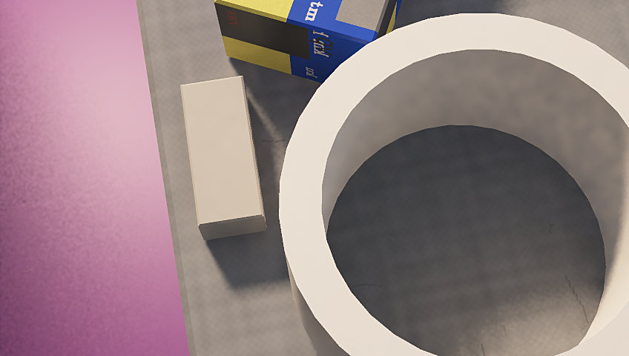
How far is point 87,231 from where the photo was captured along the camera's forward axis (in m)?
1.185

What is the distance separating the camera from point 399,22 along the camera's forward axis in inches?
12.15

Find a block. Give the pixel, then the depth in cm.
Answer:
[222, 158], 28.1 cm

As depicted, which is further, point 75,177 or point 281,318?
point 75,177

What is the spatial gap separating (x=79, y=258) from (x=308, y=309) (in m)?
0.974

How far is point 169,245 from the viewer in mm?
1177

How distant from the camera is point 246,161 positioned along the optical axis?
0.281 metres

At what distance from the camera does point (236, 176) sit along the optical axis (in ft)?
0.916

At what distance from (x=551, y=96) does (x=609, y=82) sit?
1.9cm

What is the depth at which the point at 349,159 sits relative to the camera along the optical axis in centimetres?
27.9

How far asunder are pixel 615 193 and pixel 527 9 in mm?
69

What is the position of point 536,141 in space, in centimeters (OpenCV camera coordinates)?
(6.2, -1.0, 29.2)

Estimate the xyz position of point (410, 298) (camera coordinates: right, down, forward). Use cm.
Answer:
(2.6, 3.2, 28.1)

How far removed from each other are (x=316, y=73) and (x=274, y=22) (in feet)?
0.087

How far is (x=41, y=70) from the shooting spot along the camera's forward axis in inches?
49.32

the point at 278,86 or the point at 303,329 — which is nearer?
the point at 303,329

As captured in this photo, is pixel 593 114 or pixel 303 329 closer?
pixel 593 114

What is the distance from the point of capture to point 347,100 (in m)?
0.249
